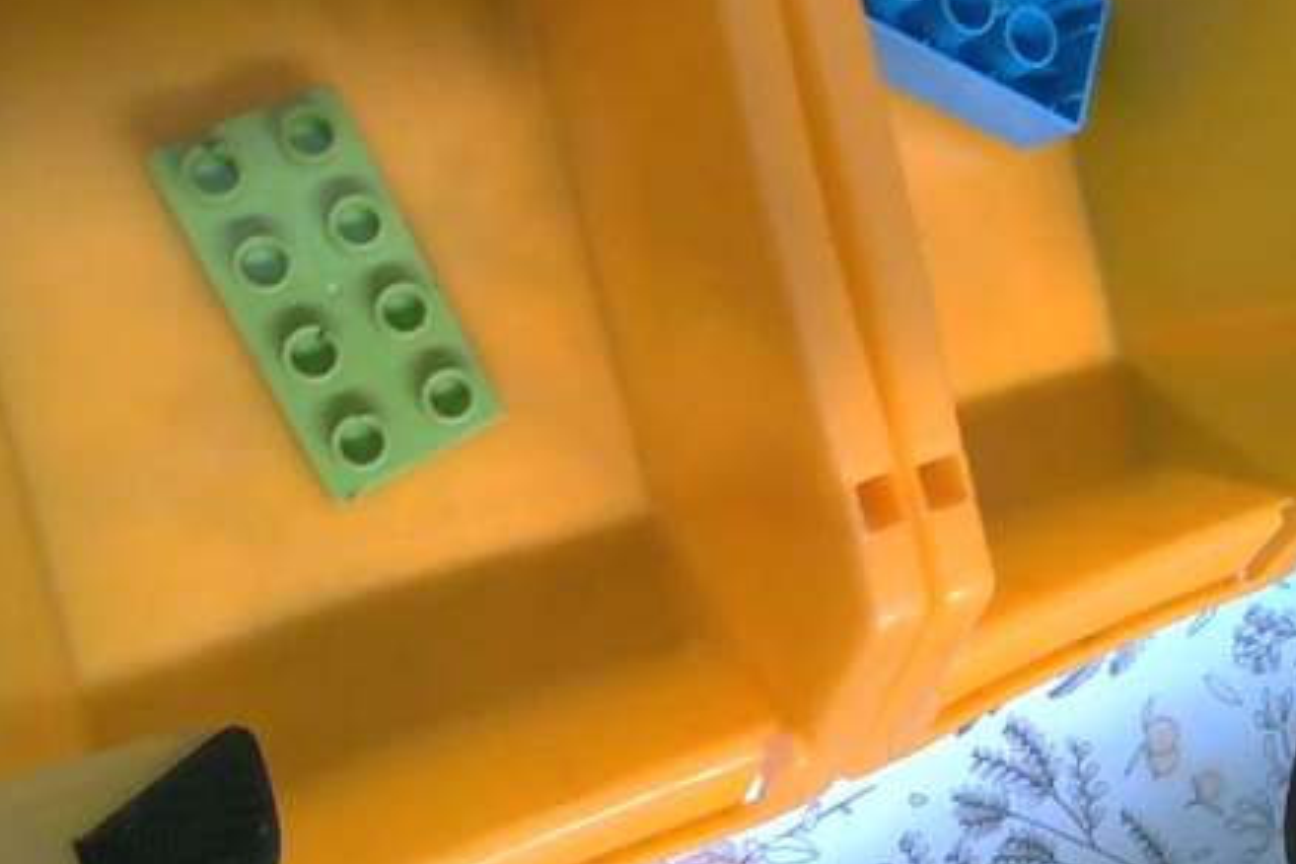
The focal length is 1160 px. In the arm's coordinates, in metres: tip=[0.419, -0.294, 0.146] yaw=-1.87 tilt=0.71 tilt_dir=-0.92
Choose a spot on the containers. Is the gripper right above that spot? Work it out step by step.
Containers: at (776, 415)
Going straight down, the gripper lands at: (464, 622)
Error right in the picture ≈ 0.031 m
Error up in the picture ≈ 0.034 m
Picture right, in the arm's axes = (cos(yaw), sin(yaw)) = (cos(-1.87), sin(-1.87)) = (-0.295, -0.956)
Picture up, in the arm's axes = (-sin(yaw), cos(yaw)) = (0.956, -0.295)
Move = error right × picture right + error up × picture up = 0.031 × (-0.295, -0.956) + 0.034 × (0.956, -0.295) = (0.023, -0.040) m
New position = tip + move = (0.419, -0.294) + (0.023, -0.040) = (0.442, -0.334) m
Length of the move = √(0.023² + (-0.040)²) = 0.046 m
Lined up (within 0.02 m)? 0.046 ≥ 0.02, so no
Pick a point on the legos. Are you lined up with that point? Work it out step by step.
Legos: at (326, 294)
Going straight down, the gripper lands at: (464, 622)
Error right in the picture ≈ -0.026 m
Error up in the picture ≈ 0.056 m
Picture right, in the arm's axes = (cos(yaw), sin(yaw)) = (cos(-1.87), sin(-1.87)) = (-0.295, -0.956)
Picture up, in the arm's axes = (-sin(yaw), cos(yaw)) = (0.956, -0.295)
Move = error right × picture right + error up × picture up = -0.026 × (-0.295, -0.956) + 0.056 × (0.956, -0.295) = (0.061, 0.008) m
New position = tip + move = (0.419, -0.294) + (0.061, 0.008) = (0.480, -0.286) m
Length of the move = √(0.061² + 0.008²) = 0.062 m
Lined up (within 0.02 m)? 0.062 ≥ 0.02, so no
